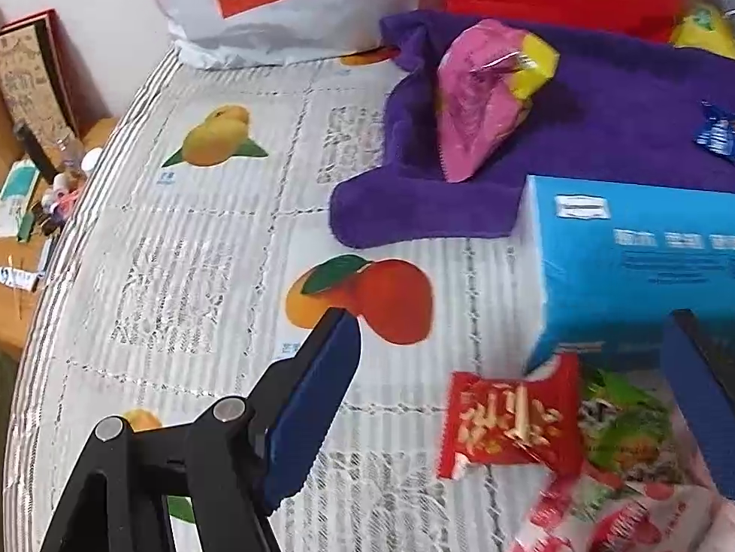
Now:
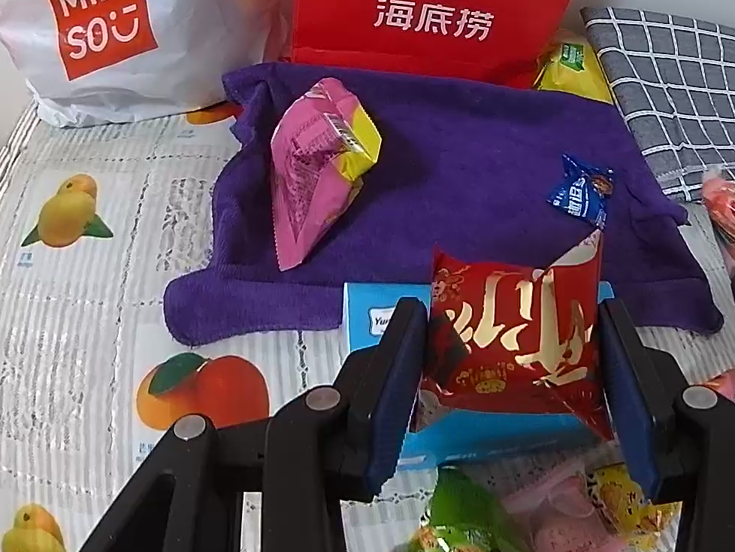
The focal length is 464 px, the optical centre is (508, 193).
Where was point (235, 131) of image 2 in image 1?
[400, 63]
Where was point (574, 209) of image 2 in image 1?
[717, 147]
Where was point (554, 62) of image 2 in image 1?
[686, 22]
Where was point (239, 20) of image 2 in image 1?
out of view
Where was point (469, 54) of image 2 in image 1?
[612, 8]
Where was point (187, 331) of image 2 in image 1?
[352, 232]
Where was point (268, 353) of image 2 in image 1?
[435, 258]
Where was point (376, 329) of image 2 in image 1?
[564, 213]
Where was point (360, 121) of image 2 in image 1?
[532, 45]
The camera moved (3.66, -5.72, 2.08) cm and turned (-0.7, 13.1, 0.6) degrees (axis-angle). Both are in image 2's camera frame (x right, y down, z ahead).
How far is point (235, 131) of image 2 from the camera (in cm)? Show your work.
Same point in image 1: (400, 63)
Lens distortion: too large to triangulate
Depth ≈ 28.3 cm
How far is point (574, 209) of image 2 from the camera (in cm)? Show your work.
Same point in image 1: (717, 147)
Lens distortion: too large to triangulate
Depth ≈ 36.7 cm
